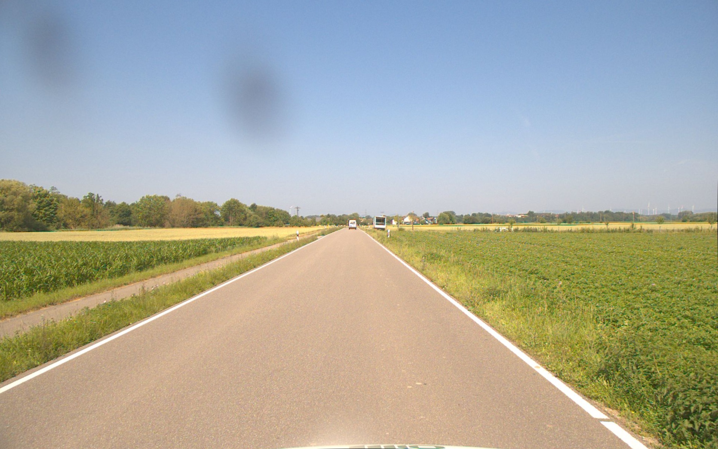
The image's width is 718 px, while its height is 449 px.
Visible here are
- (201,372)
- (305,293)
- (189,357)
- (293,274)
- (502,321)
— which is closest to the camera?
(201,372)

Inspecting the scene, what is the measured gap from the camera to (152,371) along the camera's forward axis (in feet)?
21.8

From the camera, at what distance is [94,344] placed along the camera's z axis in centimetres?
846

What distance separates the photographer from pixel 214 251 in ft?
127

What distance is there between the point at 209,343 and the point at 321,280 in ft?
27.0

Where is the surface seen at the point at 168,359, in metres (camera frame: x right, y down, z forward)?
(-2.34, 1.56, 7.18)

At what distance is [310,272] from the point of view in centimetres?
1930

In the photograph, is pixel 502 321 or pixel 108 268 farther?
pixel 108 268

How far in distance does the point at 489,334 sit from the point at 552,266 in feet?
50.3

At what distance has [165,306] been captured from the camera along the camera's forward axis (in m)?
12.1

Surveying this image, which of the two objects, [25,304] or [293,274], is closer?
[25,304]

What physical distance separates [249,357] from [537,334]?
3.72 meters

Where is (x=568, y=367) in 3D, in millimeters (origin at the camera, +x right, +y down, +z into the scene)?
(2139, 1472, 6348)

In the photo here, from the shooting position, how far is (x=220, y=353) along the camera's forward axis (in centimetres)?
730

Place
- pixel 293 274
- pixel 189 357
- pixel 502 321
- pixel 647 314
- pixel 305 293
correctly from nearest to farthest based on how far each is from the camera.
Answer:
pixel 189 357, pixel 502 321, pixel 647 314, pixel 305 293, pixel 293 274

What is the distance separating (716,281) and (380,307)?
11196 millimetres

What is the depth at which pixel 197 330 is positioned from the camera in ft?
30.0

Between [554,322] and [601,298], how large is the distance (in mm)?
5302

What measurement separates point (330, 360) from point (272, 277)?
1164 cm

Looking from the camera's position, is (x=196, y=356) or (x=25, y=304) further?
(x=25, y=304)

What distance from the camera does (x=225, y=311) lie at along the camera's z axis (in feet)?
36.1

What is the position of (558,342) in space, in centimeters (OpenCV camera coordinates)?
(227, 136, 707)

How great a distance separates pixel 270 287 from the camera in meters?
15.0
